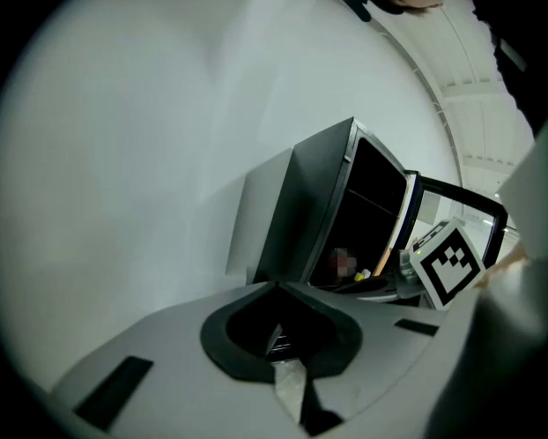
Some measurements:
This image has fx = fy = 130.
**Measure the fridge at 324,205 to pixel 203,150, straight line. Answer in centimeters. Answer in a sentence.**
Taking depth into account, the fridge at 324,205 and pixel 203,150 are 44.8 cm apart.

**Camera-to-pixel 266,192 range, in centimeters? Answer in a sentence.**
In this image, the depth of pixel 266,192 is roughly 60.4 cm.

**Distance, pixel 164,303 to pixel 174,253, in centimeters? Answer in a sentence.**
As the crow flies, pixel 164,303 to pixel 174,253 is 34.8 cm.

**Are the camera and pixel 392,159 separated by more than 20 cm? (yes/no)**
Yes

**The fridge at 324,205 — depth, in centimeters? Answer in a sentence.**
Measured from the camera, the fridge at 324,205 is 30.2 cm away.

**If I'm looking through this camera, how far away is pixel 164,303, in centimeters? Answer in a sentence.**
The camera depth at pixel 164,303 is 52.0 cm.

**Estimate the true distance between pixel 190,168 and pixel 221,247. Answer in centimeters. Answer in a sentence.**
The distance of pixel 190,168 from pixel 221,247 is about 33.9 cm.

